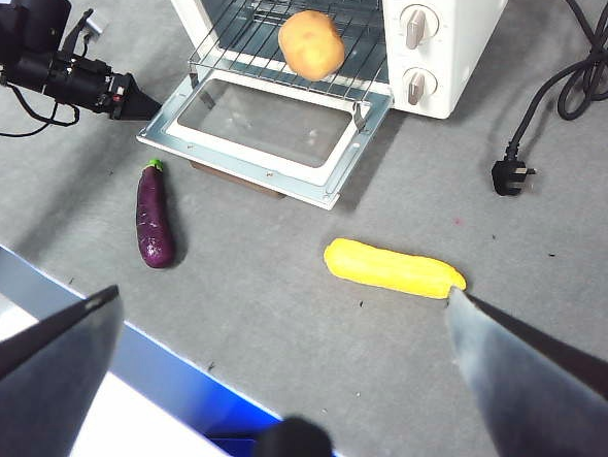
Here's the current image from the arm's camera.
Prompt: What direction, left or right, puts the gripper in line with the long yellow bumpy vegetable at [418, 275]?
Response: right

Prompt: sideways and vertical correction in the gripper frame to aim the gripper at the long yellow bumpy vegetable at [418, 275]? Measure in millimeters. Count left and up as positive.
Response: (-123, -141)

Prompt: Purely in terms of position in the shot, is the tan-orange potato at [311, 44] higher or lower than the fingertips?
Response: Higher.

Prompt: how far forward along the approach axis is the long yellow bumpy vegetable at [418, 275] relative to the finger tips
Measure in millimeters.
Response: 261

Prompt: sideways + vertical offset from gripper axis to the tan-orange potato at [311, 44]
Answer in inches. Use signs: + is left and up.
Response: (-1.1, 2.2)

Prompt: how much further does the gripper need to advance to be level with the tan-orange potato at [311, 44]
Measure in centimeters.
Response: 39.2

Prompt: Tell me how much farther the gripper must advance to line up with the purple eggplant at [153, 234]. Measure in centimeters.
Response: 36.0

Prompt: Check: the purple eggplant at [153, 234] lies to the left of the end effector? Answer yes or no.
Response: Yes.

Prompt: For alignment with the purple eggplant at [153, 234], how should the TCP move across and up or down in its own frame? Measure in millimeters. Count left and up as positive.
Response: (149, -144)

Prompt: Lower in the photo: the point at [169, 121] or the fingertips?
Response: The fingertips.

